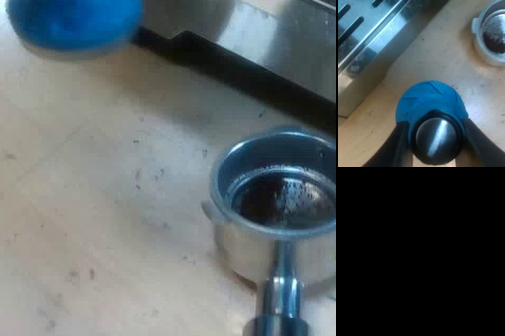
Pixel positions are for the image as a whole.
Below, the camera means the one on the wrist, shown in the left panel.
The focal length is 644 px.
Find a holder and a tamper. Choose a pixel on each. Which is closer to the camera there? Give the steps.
Holder: pixel (288, 209), depth ≈ 25.8 cm
Tamper: pixel (72, 8), depth ≈ 23.0 cm
Comparison: 23.0 < 25.8
Closer to the camera: tamper
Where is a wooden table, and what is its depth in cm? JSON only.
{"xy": [83, 236], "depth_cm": 27.0}
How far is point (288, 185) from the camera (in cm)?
26.5
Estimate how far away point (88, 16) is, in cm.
23.3
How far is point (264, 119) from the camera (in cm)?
31.6
